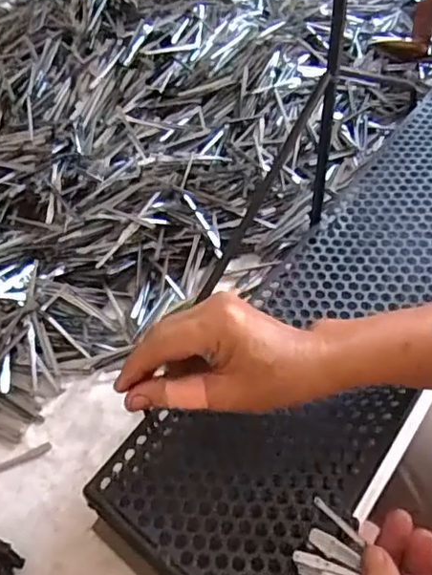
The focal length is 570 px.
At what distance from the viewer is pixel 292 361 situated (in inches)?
14.11

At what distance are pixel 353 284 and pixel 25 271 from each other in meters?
0.303

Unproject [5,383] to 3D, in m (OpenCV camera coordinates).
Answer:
(-0.185, 0.081, 0.509)

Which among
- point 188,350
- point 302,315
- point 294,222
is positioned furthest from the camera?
point 294,222

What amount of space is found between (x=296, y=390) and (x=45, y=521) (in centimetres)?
22.5

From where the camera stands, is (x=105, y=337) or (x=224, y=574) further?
(x=105, y=337)

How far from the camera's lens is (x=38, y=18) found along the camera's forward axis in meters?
0.684

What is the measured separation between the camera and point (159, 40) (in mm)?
640

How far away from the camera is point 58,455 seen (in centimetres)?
47.5

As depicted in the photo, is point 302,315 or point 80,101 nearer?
point 302,315

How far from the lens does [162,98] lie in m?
0.636

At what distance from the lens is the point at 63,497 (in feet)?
1.497

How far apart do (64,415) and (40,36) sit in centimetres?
44.9

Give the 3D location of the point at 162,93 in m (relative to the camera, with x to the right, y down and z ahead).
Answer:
(-0.063, -0.228, 0.636)

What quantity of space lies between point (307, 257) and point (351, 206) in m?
0.077

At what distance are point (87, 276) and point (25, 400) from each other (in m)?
0.129

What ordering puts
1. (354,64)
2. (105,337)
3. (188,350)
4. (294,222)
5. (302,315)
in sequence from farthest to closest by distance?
(354,64)
(294,222)
(105,337)
(302,315)
(188,350)

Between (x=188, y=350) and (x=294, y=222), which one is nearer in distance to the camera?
(x=188, y=350)

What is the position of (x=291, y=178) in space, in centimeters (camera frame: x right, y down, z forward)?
(8.4, -12.4, 62.9)

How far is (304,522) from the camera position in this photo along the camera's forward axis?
37.7 cm

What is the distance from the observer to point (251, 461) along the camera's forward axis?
39.9 centimetres

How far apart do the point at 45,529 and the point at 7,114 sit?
1.368 ft

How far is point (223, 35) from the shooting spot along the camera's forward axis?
66.6 cm
